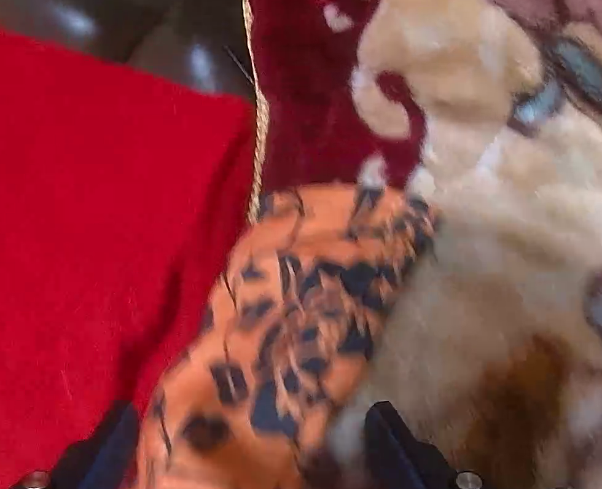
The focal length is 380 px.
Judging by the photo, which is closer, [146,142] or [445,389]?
[445,389]

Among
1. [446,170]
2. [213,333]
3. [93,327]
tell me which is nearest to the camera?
[446,170]

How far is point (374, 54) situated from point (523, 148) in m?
0.068

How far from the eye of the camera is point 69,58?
25.8cm

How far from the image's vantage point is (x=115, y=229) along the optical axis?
0.235m

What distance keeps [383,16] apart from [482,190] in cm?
7.4

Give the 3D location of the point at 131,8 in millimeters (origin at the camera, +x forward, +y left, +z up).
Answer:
(301, 159, 249)

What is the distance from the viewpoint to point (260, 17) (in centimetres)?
17.8

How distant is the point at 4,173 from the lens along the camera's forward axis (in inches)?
9.30

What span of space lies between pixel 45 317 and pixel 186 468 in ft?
0.621

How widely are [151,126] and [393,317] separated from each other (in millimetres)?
208

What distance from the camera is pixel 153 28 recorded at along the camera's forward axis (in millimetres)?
293

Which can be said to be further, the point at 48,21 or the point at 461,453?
the point at 48,21

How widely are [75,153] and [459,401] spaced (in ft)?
0.926

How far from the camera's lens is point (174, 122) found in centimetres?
23.9

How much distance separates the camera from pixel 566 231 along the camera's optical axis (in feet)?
0.298

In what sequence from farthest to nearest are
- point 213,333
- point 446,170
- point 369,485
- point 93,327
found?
point 93,327
point 213,333
point 446,170
point 369,485

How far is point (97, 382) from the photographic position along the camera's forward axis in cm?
23.4

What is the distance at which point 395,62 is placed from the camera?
133 millimetres

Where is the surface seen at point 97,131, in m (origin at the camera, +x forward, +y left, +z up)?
(0.242, 0.147, 0.090)

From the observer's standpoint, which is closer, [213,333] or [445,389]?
[445,389]

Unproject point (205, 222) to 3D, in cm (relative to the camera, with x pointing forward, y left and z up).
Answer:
(23.1, 5.9, 1.5)

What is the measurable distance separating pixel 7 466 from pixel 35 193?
27.3cm
